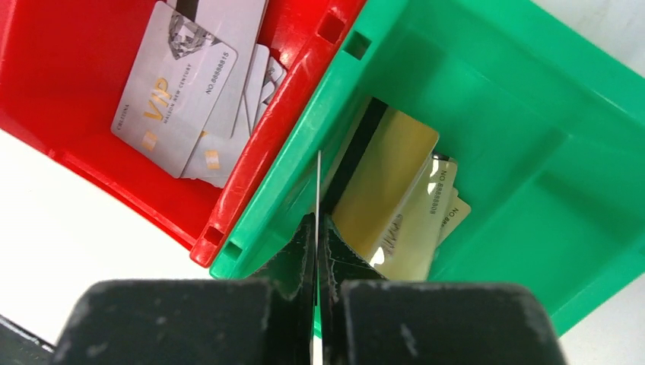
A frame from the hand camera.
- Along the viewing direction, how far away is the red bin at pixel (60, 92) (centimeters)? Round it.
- 16 cm
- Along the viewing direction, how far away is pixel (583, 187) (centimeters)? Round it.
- 13 cm
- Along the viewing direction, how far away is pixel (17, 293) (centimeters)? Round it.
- 29 cm
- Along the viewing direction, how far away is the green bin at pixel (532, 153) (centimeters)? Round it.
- 17 cm
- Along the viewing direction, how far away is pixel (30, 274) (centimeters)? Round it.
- 28 cm
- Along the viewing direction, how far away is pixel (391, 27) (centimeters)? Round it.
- 10 cm
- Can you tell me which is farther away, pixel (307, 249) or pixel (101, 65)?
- Pixel (101, 65)
